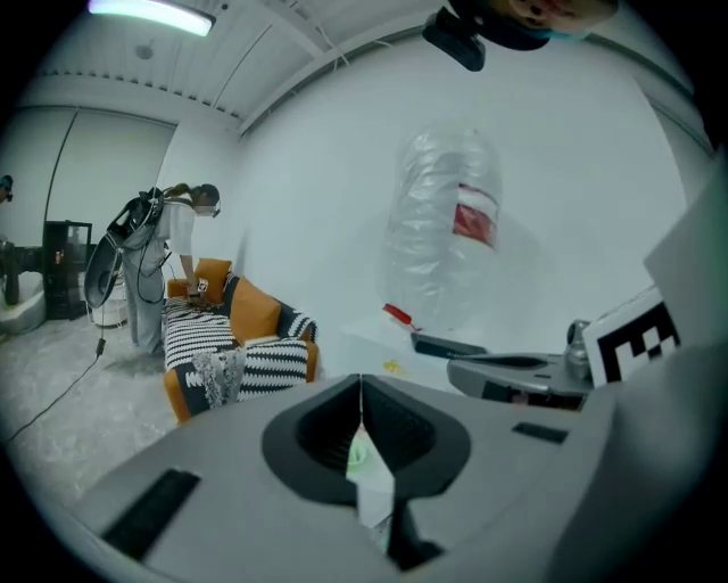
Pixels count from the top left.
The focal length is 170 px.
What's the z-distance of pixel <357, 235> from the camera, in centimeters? Along the camera's viewing axis, pixel <357, 235> is 75.0 cm out.
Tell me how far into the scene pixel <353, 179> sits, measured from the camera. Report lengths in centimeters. The range from the camera to pixel <353, 179> is 76.5 cm.
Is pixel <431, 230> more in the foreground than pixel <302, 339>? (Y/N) Y.
